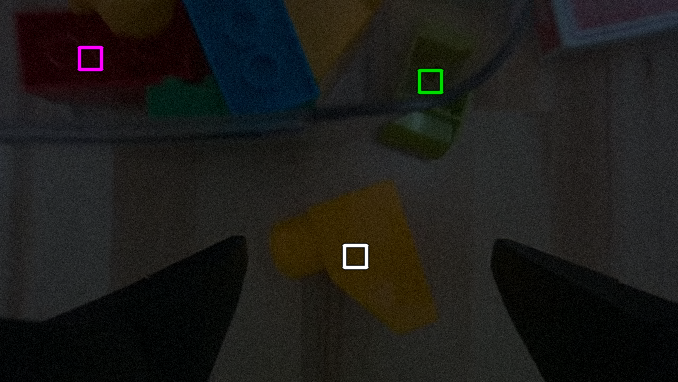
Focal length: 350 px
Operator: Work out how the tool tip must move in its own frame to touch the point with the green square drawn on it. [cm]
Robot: 3.1 cm to the right, 4.8 cm up and 6.9 cm forward from the fingertips.
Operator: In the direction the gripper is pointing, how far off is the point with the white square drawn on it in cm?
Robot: The point with the white square drawn on it is 2.6 cm ahead.
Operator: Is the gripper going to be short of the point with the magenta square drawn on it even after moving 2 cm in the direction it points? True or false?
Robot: True.
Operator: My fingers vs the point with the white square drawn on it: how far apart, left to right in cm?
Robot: That's 0.4 cm to the left.
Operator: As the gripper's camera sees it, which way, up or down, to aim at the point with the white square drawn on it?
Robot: Nudge it down.
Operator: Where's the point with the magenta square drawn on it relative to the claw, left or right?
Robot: Left, no doubt.
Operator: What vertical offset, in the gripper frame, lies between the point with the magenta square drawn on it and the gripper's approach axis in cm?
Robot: Just 5.8 cm up.
